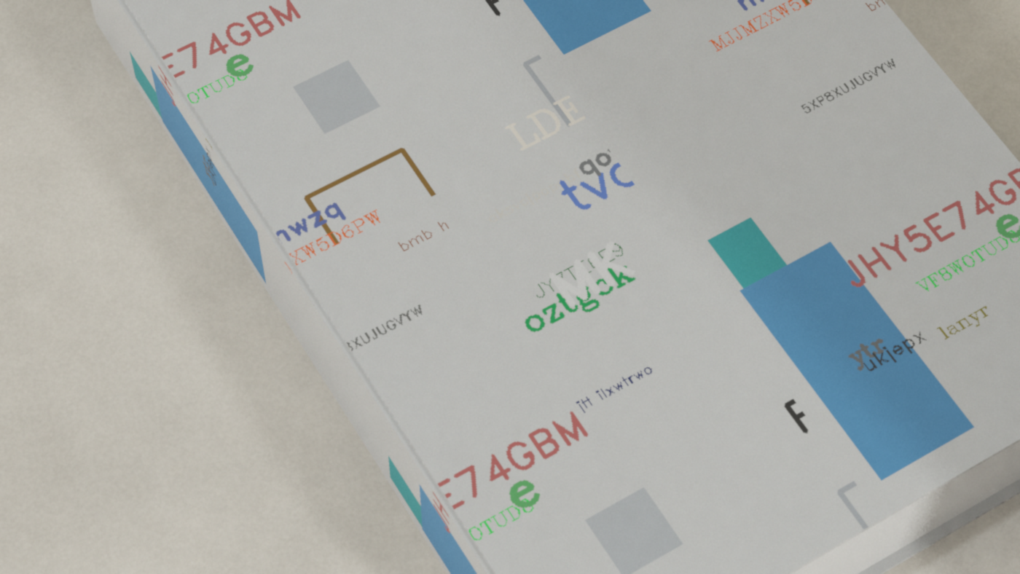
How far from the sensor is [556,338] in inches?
16.11

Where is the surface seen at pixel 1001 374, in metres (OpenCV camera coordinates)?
(0.083, 0.015, 0.406)

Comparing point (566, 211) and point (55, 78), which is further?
point (55, 78)

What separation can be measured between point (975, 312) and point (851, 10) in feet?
0.215

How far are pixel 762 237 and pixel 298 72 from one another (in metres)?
0.089

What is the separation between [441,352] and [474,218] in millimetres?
27

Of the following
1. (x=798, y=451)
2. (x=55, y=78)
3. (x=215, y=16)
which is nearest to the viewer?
(x=798, y=451)

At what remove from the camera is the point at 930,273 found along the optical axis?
0.416 metres

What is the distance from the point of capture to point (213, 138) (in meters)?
0.429

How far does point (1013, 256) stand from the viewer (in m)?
0.418

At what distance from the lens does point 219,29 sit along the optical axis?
0.440 m

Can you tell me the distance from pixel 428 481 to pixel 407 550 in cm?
2.9

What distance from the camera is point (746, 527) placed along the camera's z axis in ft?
1.287

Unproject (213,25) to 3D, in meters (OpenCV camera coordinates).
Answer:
(-0.054, -0.048, 0.441)

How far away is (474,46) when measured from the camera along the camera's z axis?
0.439 meters

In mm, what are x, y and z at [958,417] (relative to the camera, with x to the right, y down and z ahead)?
(75, 22, 402)

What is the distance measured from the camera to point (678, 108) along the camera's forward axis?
1.418 ft

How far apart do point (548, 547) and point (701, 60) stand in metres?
0.100

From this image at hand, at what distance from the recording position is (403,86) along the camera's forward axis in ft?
1.425

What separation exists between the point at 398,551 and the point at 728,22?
0.113m

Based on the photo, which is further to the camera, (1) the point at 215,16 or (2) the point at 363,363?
(1) the point at 215,16

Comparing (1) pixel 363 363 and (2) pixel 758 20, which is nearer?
(1) pixel 363 363

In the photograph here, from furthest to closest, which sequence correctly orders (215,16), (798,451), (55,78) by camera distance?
(55,78), (215,16), (798,451)
